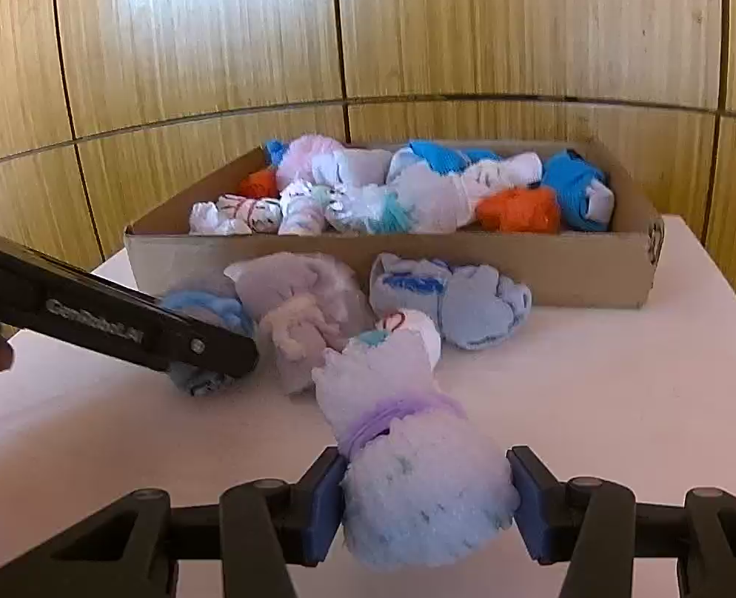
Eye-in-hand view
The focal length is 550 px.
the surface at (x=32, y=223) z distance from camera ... 0.639 m
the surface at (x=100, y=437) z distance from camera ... 0.226 m
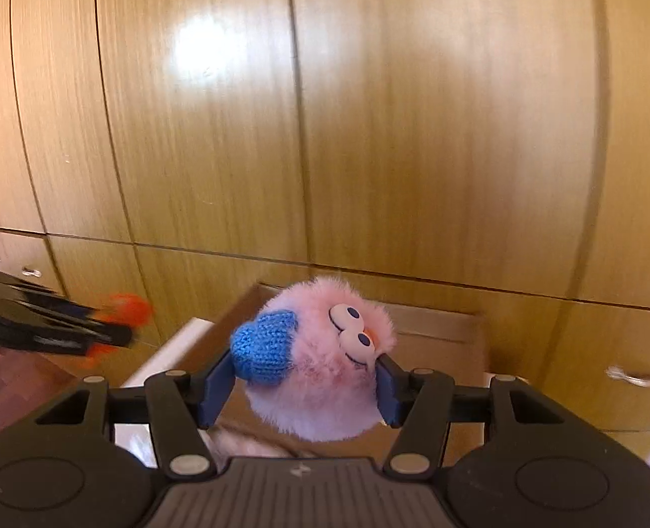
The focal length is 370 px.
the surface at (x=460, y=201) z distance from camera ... 0.390 m
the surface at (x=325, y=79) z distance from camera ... 0.378 m
